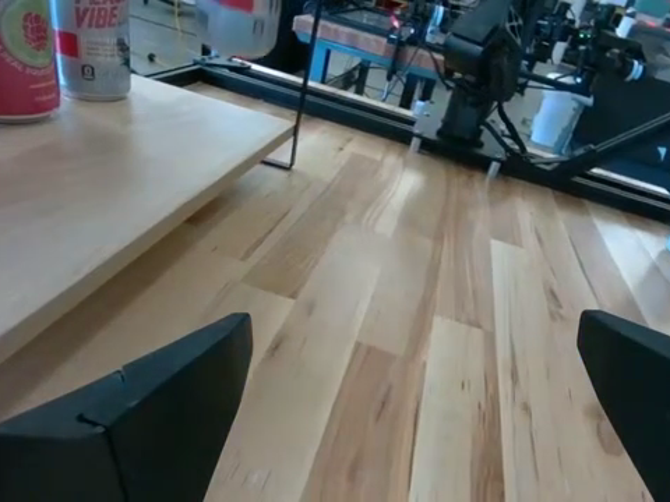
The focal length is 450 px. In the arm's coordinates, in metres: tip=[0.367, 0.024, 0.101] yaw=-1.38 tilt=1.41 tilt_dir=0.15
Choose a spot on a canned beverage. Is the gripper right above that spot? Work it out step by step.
Canned beverage: pixel (91, 27)
Spot straight below the gripper: below the image
Offset right in the image ~ -0.225 m
Offset up in the image ~ 0.273 m
Image right, in the arm's axes = (cos(yaw), sin(yaw)) = (cos(-1.38), sin(-1.38)) = (0.190, -0.982)
Image up, in the arm's axes = (-sin(yaw), cos(yaw)) = (0.982, 0.190)
Move = offset right * image right + offset up * image up = -0.225 * (0.190, -0.982) + 0.273 * (0.982, 0.190) = (0.225, 0.273) m
New position = tip + move = (0.367, 0.024) + (0.225, 0.273) = (0.592, 0.297) m
Distance to move = sqrt(0.225**2 + 0.273**2) = 0.354 m
Lined up (within 0.02 m)? 0.354 >= 0.02, so no
